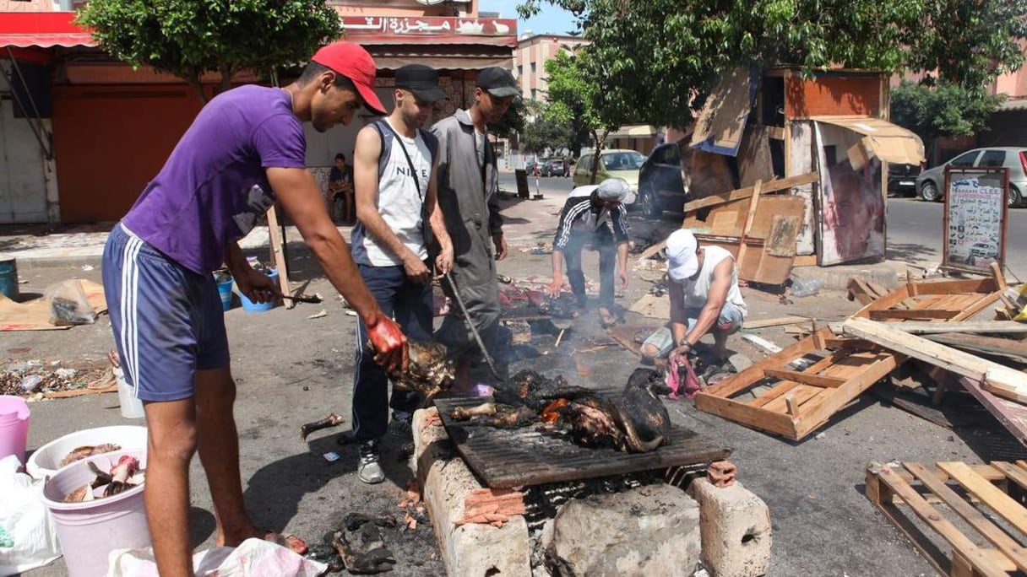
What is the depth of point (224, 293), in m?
7.86
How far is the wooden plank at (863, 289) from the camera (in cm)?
694.1
